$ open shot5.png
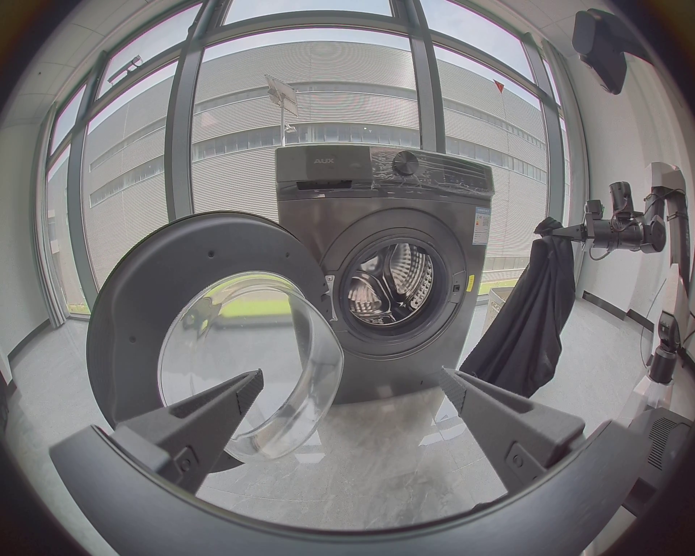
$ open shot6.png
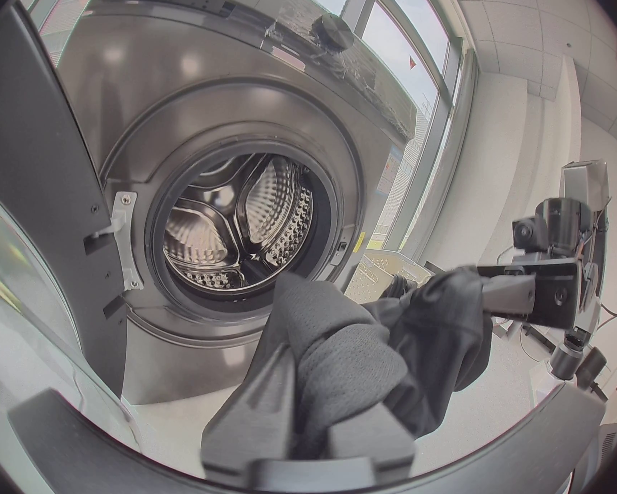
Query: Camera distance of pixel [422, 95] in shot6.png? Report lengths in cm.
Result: about 122.7 cm
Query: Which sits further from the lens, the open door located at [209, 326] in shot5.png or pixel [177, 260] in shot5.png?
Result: the open door located at [209, 326] in shot5.png
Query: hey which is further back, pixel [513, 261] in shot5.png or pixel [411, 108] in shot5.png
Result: pixel [513, 261] in shot5.png
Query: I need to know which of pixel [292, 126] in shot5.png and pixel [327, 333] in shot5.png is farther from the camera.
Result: pixel [292, 126] in shot5.png
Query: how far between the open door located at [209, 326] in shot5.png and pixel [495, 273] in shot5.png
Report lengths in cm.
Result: about 182.0 cm
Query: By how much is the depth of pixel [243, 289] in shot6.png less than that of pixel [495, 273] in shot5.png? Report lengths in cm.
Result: 94.5 cm
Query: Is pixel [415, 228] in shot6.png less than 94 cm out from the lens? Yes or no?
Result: no
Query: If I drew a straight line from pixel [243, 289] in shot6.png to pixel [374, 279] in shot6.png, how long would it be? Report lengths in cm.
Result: about 52.1 cm
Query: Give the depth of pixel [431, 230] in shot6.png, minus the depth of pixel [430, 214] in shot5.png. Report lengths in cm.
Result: 146.9 cm
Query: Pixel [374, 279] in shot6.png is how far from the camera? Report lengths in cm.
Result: about 71.9 cm
